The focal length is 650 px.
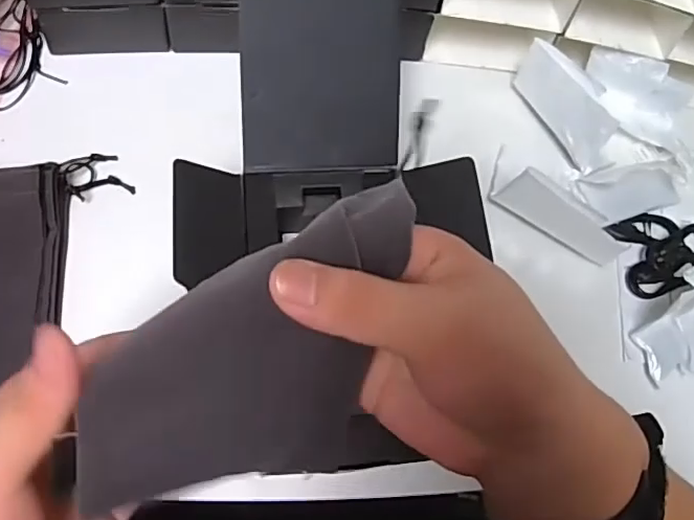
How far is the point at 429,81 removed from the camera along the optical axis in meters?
0.497

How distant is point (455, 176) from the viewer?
1.261 feet

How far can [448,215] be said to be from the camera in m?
0.378

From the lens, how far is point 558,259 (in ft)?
1.537

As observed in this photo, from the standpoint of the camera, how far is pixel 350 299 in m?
0.203

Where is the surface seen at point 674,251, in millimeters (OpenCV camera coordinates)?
(261, -10, 465)

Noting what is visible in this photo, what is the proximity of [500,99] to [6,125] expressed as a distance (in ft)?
1.283

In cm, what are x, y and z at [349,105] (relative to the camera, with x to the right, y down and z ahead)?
(0.2, -9.4, 38.6)

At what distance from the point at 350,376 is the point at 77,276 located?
0.802ft

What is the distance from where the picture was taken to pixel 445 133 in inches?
19.08

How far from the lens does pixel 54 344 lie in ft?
0.587

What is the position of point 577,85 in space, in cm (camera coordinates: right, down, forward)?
(17.4, -13.2, 45.0)

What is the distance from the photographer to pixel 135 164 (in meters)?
0.445

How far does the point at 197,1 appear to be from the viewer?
42.7cm
